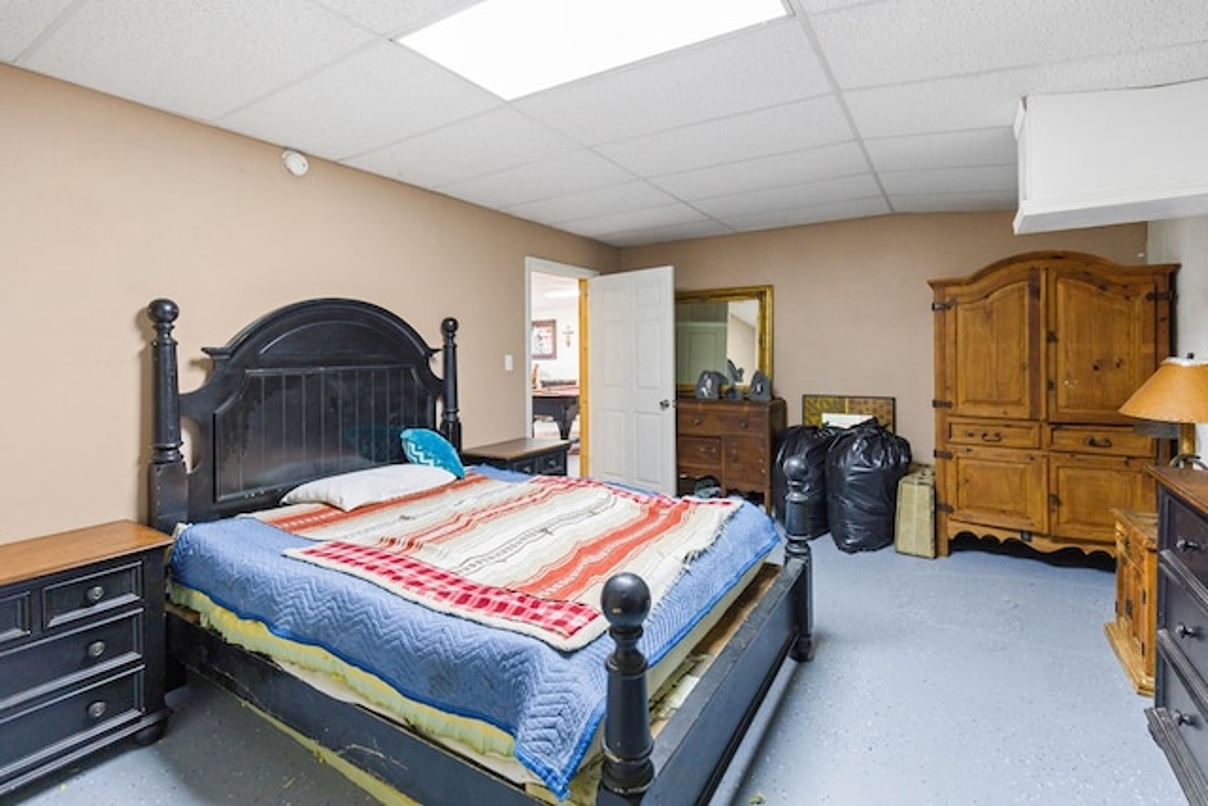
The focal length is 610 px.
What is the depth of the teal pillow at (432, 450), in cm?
337.7
